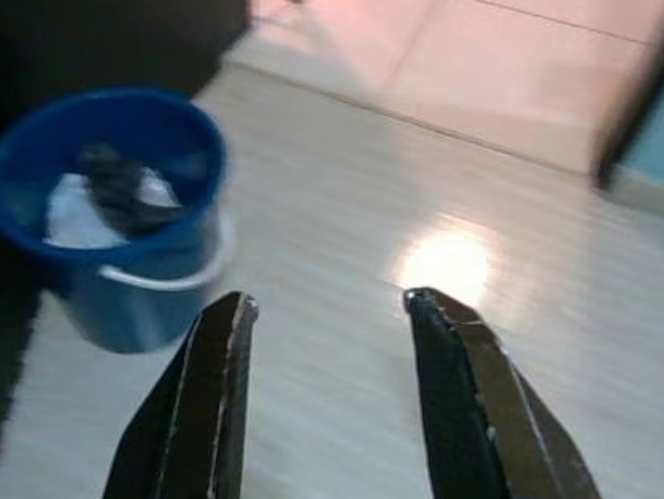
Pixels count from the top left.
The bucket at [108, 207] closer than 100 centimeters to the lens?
Yes.
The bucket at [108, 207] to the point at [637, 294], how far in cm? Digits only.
78.8
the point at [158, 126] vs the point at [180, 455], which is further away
point at [158, 126]
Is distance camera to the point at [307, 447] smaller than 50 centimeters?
No.
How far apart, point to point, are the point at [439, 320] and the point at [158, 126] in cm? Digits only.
84.2
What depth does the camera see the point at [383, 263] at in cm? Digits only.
102.4
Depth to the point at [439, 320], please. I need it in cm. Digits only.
9.2
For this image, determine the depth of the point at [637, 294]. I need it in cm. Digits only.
102.1
